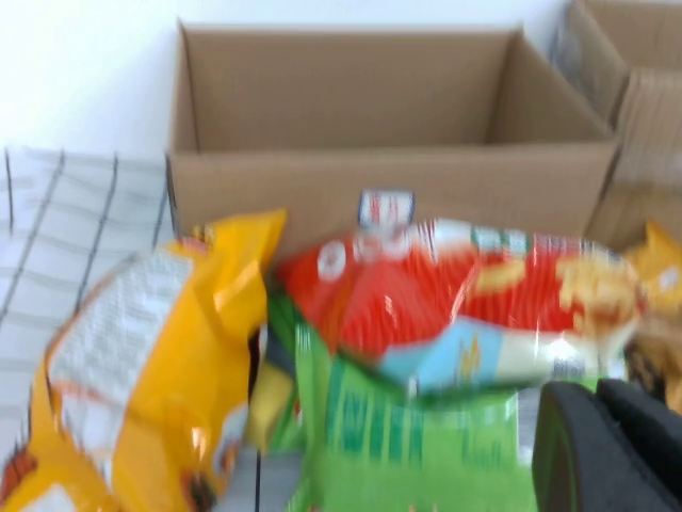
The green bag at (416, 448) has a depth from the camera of 33 cm.
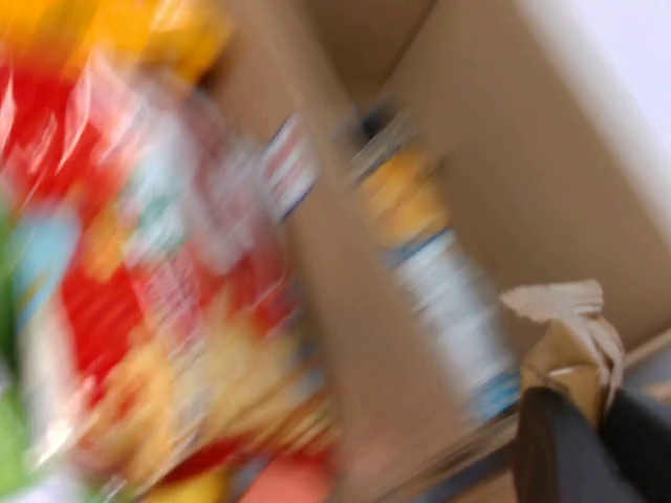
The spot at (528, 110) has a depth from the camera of 42 cm.
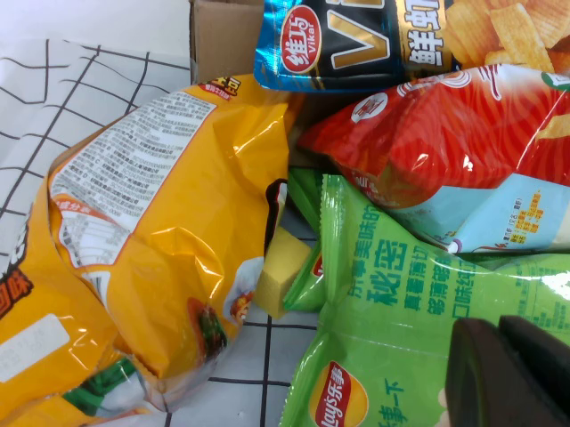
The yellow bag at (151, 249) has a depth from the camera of 23 cm.
